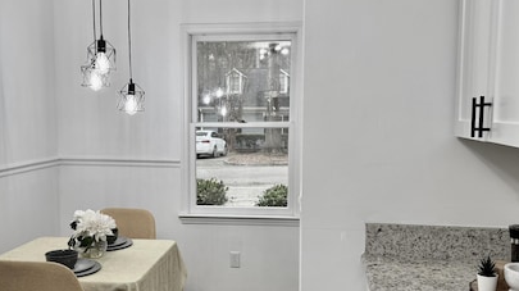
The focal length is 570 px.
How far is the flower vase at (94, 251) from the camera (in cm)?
290.0
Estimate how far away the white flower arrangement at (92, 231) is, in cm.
283.2
